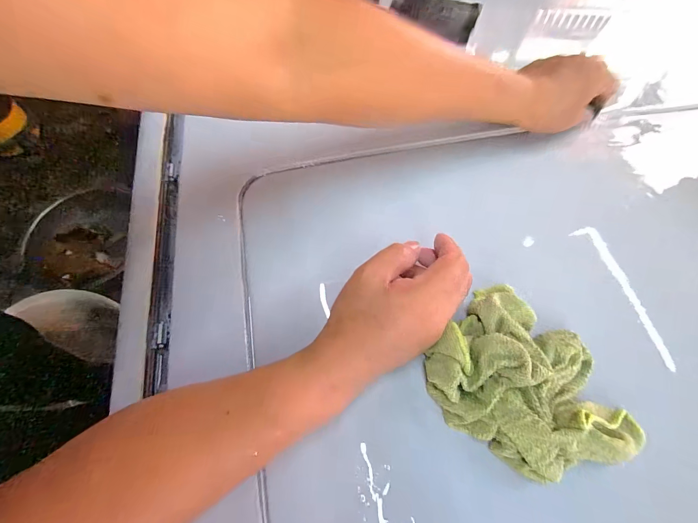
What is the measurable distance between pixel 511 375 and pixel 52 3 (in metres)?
0.33

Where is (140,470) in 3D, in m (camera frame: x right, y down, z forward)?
(-0.129, 0.130, 0.190)

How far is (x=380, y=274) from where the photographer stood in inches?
9.11

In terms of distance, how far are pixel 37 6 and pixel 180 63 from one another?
5.8 centimetres

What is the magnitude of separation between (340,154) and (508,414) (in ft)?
1.01

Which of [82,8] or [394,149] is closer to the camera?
[82,8]

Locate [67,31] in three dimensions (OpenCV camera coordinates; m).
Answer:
(-0.131, -0.107, 0.143)

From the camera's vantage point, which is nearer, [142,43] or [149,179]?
[142,43]

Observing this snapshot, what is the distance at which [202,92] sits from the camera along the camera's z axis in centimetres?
19.3

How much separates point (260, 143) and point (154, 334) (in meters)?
0.23

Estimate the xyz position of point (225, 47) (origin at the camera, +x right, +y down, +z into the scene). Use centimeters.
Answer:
(-7.5, -13.0, 18.6)

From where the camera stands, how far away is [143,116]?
30.1 centimetres

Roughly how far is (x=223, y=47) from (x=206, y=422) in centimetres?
24.0

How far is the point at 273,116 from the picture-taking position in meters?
0.24

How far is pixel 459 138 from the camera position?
37.8 cm

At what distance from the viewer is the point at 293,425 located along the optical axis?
214 millimetres

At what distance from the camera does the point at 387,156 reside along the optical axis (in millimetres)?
375

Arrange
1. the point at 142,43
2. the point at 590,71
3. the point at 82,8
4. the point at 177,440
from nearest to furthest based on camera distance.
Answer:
the point at 82,8 < the point at 142,43 < the point at 177,440 < the point at 590,71

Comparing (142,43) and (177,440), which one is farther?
(177,440)

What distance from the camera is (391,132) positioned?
363 millimetres

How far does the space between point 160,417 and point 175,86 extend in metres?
0.22

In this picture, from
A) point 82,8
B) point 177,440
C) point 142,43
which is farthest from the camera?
point 177,440

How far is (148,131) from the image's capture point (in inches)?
12.22
